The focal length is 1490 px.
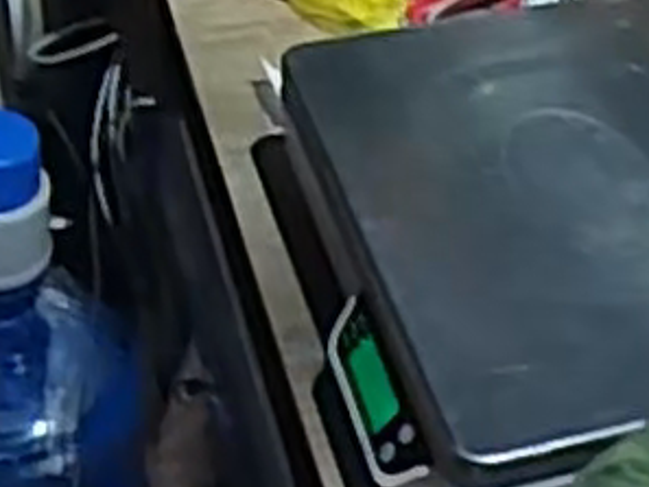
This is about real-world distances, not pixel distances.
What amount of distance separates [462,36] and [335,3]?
16.2 cm

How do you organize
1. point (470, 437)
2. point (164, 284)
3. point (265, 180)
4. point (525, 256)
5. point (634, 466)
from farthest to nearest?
point (164, 284) > point (265, 180) > point (525, 256) > point (470, 437) > point (634, 466)

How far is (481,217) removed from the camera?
788 mm

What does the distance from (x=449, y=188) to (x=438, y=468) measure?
18.1 cm

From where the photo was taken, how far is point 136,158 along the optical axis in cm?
128.3

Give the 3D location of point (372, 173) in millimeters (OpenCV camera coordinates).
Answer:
(27, -39, 832)

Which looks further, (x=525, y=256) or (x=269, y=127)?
(x=269, y=127)

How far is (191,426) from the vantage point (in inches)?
44.38

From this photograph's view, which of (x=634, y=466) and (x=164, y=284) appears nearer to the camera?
(x=634, y=466)

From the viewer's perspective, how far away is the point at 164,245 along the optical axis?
1264mm

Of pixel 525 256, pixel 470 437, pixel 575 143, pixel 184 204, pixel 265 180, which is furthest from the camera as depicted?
pixel 184 204

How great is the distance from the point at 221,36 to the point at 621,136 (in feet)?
1.210

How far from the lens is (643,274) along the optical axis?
0.756m

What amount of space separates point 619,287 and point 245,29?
449 mm

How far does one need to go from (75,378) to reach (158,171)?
11.88 inches

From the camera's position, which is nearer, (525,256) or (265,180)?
(525,256)

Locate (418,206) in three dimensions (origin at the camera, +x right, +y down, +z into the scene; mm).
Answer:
(50, -20, 800)

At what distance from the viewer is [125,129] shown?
1.290 metres

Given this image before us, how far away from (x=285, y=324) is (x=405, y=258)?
118mm

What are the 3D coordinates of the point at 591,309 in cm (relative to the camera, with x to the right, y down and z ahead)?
(13.3, 3.3, 74.1)

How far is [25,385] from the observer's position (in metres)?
1.453

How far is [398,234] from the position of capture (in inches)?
30.80

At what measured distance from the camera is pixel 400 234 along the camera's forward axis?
783mm
